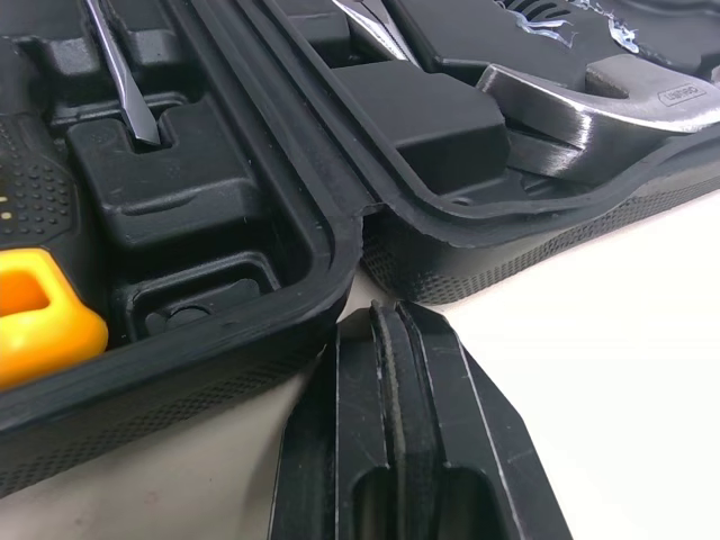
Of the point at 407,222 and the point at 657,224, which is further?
the point at 657,224

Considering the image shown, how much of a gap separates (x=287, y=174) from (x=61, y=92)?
0.228 feet

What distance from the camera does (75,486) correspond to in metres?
0.079

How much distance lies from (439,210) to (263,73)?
0.202ft

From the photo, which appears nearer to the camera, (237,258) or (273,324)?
(273,324)

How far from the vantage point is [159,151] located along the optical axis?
0.321 ft

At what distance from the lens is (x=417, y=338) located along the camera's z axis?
0.072 m

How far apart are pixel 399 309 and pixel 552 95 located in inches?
3.17

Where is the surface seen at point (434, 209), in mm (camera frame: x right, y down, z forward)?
(14, -11, 85)

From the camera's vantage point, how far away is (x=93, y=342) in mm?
69

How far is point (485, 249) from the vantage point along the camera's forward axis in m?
0.086

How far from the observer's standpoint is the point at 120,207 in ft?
0.284

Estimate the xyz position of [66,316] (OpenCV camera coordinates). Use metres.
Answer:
(-0.043, 0.007, 0.066)

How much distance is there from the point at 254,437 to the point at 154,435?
18 millimetres

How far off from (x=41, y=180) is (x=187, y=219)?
0.088 feet

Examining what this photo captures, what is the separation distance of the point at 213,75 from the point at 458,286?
0.078m

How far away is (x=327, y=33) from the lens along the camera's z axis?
0.139m

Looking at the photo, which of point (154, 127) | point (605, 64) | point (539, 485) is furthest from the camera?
point (605, 64)

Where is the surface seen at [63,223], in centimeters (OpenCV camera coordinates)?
(-5.2, -0.8, 7.9)

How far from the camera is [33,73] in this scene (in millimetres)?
107

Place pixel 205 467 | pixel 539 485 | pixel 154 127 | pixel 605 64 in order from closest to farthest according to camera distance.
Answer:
pixel 539 485, pixel 205 467, pixel 154 127, pixel 605 64

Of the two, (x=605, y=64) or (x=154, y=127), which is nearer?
(x=154, y=127)

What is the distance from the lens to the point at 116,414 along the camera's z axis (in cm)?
6.3
